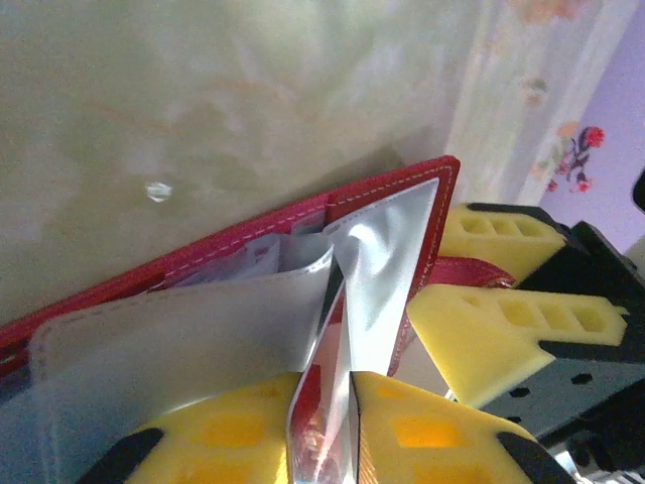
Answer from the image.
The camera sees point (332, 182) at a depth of 10 centimeters.
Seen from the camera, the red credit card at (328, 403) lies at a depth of 10 centimeters.
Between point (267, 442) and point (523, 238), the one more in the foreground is point (267, 442).
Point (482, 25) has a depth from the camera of 13 centimeters.
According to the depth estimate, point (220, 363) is 8 centimeters from the camera.
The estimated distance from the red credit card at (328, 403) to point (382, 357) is 5 centimeters.
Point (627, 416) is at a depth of 13 centimeters.
